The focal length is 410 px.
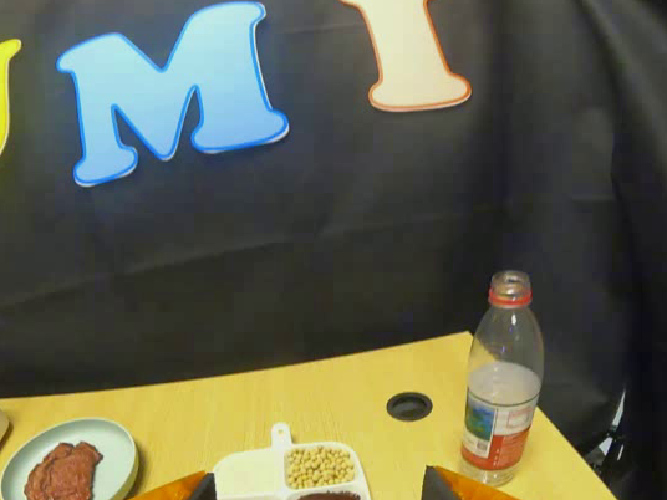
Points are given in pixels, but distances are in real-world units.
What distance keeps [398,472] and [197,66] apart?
0.653 metres

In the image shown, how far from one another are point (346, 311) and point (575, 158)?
47.8 cm

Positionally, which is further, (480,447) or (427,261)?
(427,261)

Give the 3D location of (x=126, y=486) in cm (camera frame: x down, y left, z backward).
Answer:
(27.1, 21.7, -30.2)

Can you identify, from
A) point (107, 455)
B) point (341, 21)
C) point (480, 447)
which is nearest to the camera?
point (480, 447)

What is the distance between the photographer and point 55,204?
0.521 meters

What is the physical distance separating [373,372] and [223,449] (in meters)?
0.227

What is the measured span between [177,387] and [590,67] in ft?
2.917

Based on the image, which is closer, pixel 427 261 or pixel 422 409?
pixel 422 409

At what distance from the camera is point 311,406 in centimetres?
45.0

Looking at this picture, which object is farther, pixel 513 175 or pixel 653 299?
pixel 513 175

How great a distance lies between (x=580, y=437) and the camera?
599 mm

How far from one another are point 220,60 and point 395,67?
261mm

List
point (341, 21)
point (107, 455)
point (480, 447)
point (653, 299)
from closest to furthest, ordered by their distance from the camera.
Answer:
point (480, 447) → point (107, 455) → point (653, 299) → point (341, 21)

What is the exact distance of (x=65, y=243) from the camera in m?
0.536

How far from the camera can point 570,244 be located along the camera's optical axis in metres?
0.574

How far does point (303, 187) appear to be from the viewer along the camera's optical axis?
580 millimetres

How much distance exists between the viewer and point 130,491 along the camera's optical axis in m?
0.314

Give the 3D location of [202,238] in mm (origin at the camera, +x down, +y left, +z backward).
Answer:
(-24, 194, -573)

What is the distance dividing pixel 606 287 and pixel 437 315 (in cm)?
30.6

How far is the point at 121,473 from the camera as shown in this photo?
1.096ft

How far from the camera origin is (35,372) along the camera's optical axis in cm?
56.5

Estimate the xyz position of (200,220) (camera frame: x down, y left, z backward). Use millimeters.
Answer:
(-53, 194, -567)
